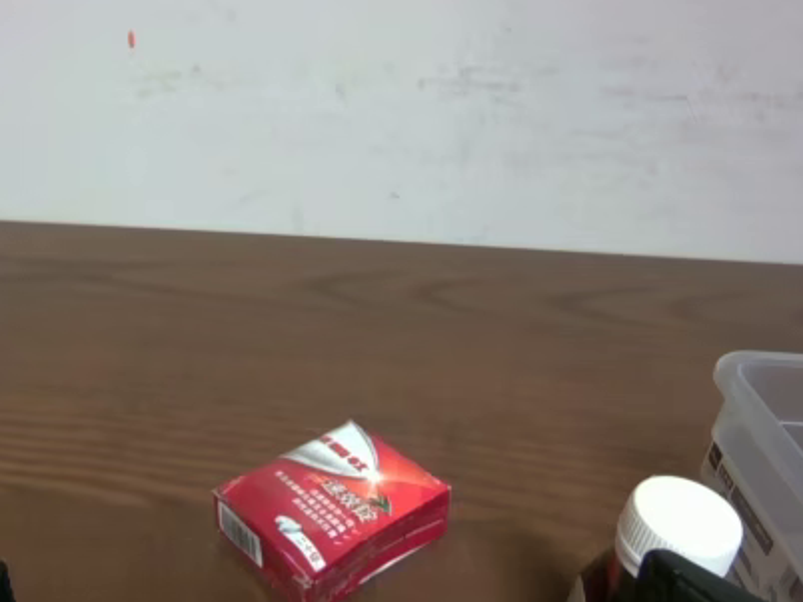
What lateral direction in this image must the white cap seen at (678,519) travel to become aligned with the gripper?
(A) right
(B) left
B

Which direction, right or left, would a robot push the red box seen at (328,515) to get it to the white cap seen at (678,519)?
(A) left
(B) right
B

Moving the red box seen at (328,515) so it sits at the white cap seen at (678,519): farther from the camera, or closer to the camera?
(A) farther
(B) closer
B

